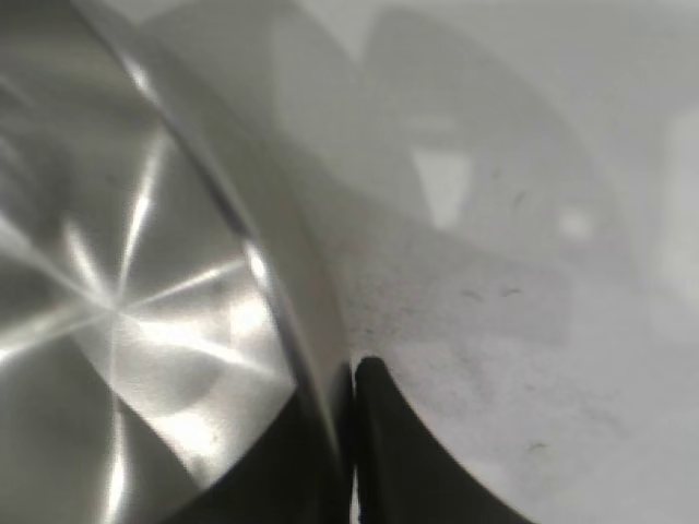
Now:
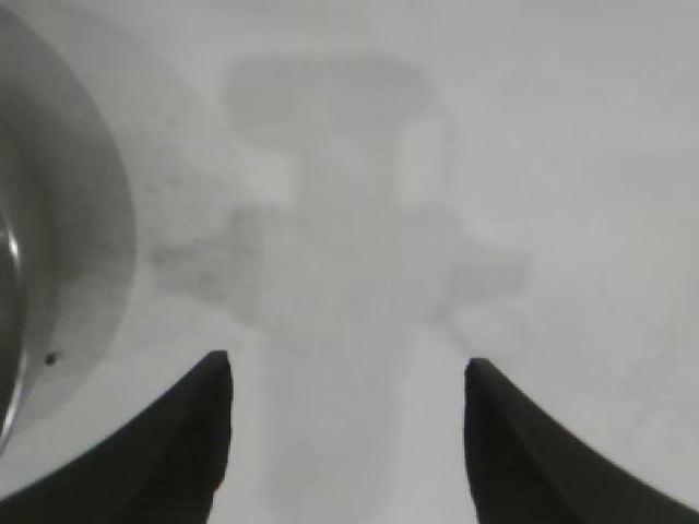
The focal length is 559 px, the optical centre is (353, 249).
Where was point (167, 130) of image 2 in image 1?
[514, 223]
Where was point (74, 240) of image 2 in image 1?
[354, 351]
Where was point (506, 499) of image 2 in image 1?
on the gripper
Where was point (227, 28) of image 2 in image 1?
[655, 73]
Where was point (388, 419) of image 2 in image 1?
out of view
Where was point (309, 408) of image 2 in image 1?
out of view
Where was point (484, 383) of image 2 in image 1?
on the gripper
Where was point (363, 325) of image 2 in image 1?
out of view
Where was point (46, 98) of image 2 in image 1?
[350, 158]
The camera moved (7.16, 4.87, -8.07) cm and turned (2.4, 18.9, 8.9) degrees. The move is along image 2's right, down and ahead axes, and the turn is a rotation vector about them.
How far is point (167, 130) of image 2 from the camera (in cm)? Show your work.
Match in image 1: (514, 223)
Lens distortion: small
With the camera's turn undone = (514, 223) rotated by (-2.4, -18.9, -8.9) degrees = (322, 237)
Disparity in x = 322 - 167 = 155 px
Pixels from centre = 322 - 353 = -31 px
Depth = (focal length · move right - pixels from centre · move ahead) / disparity = (559 · 7.16 - (-31) · (-8.07)) / 155 = (4002.44 - 250.17) / 155 = 3752.27 / 155 = 24.2 cm
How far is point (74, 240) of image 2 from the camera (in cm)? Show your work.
Match in image 1: (354, 351)
Lens distortion: small
With the camera's turn undone = (354, 351) rotated by (-2.4, -18.9, -8.9) degrees = (182, 395)
Disparity in y = 395 - 240 = 155 px
Pixels from centre = 395 - 249 = 146 px
Depth = (focal length · move down - pixels from centre · move ahead) / disparity = (559 · 4.87 - 146 · (-8.07)) / 155 = (2722.33 - (-1178.22)) / 155 = 3900.55 / 155 = 25.2 cm
